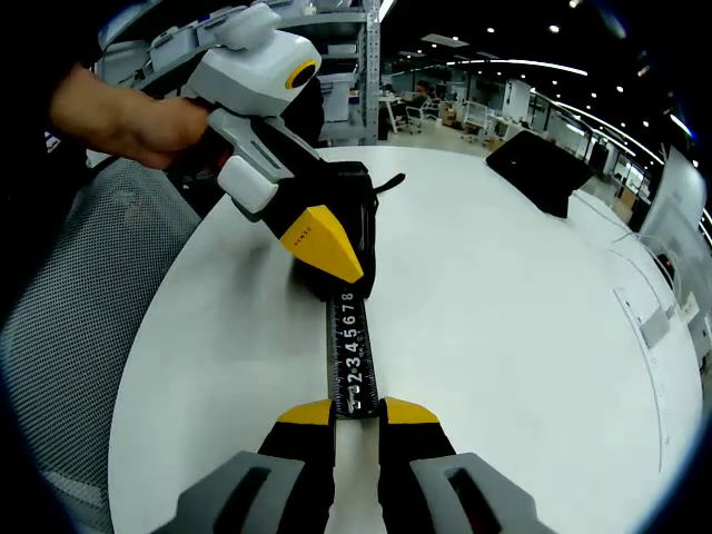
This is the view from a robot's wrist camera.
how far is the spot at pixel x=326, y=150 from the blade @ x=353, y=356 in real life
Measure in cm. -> roughly 46.6cm
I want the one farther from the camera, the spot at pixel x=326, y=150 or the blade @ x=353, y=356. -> the spot at pixel x=326, y=150
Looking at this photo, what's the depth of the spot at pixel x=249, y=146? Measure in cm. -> roughly 11.0cm
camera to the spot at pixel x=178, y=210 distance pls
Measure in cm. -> roughly 24.6cm
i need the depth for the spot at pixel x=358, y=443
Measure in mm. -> roughly 111mm
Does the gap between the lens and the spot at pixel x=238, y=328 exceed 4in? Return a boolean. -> true
